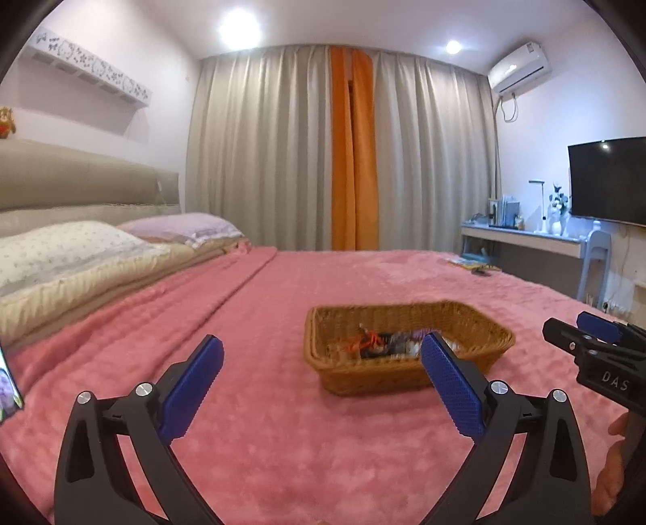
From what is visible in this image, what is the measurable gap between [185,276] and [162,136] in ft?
5.25

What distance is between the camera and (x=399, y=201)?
2.11m

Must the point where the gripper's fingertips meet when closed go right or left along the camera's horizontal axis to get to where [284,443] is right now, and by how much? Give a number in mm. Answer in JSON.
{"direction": "left", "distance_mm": 37}

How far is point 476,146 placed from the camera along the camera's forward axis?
6.578 feet

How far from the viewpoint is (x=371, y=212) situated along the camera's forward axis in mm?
2122

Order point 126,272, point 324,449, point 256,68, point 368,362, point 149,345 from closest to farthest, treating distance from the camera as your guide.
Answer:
point 324,449 < point 368,362 < point 149,345 < point 126,272 < point 256,68

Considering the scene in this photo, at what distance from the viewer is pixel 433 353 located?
9.7 centimetres

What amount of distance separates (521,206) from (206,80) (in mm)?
3403

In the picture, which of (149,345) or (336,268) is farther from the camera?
(336,268)

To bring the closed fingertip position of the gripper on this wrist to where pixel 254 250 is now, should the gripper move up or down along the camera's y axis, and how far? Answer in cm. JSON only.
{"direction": "up", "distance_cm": 13.0}

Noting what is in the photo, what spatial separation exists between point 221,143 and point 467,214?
2.45 meters

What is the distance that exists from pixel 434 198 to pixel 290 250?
140.8cm

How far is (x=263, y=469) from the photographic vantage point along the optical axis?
0.16m

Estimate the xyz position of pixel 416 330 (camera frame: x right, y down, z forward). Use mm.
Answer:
(162, 109, 399)

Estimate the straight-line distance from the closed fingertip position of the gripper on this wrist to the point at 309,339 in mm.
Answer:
177

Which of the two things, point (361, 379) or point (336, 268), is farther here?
point (336, 268)

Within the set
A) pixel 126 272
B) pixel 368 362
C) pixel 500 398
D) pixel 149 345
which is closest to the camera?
pixel 500 398

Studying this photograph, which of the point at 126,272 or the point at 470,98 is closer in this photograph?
the point at 126,272

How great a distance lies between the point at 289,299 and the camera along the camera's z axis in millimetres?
643

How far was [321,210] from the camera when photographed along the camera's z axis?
210.3cm

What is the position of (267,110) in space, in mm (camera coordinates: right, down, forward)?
(-506, -1437, 1918)

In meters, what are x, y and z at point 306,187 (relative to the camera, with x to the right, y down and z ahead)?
(-0.144, -0.685, 2.058)

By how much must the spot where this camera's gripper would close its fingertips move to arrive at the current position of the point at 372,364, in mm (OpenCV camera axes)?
(52, 66, 112)

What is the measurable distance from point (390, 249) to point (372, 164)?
2.578 feet

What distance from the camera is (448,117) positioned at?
76.80 inches

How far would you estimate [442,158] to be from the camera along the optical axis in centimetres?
203.0

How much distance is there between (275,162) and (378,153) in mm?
931
